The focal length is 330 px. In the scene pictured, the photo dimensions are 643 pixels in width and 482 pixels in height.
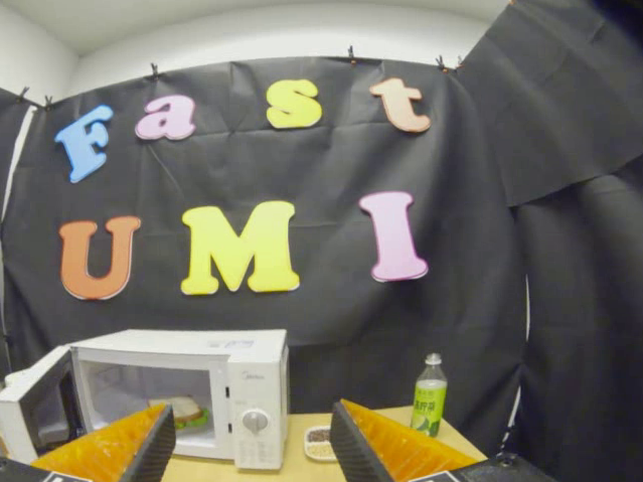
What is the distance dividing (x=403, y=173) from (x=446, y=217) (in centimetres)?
20.3

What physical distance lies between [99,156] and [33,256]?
465 mm

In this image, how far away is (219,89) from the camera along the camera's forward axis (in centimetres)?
104.3

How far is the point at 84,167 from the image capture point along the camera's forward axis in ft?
2.951

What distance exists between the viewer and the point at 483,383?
0.824 metres

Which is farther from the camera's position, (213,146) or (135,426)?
(213,146)

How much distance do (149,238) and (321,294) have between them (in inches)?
21.81

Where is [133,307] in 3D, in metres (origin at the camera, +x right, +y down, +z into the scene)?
(-0.556, 0.218, 0.823)

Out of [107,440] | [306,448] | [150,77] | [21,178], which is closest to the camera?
[107,440]

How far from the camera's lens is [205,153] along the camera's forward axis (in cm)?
97.8

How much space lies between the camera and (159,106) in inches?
38.99

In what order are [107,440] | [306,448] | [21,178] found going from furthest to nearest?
1. [21,178]
2. [306,448]
3. [107,440]

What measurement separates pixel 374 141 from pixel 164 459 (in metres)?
1.068

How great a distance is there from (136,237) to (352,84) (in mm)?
995

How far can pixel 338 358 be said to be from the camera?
84.3 cm

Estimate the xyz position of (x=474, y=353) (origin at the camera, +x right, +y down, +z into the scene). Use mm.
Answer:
(485, 355, 846)

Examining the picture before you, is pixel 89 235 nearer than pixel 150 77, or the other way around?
pixel 89 235

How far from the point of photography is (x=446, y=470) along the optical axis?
0.247 feet

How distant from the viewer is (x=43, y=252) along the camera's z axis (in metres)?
0.765

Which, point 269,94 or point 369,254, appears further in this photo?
point 269,94

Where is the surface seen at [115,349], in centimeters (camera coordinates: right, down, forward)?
(-35.8, 21.5, 45.2)

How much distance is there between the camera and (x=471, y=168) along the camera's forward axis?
986mm

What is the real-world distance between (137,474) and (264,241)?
879mm
